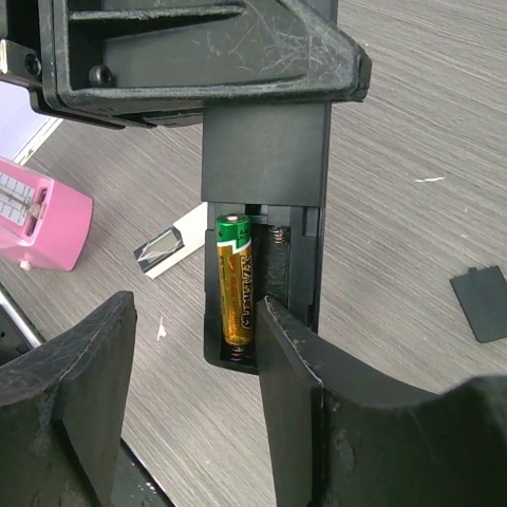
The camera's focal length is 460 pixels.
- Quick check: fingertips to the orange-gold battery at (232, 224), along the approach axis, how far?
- About 0.011 m
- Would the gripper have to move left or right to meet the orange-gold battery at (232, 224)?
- Right
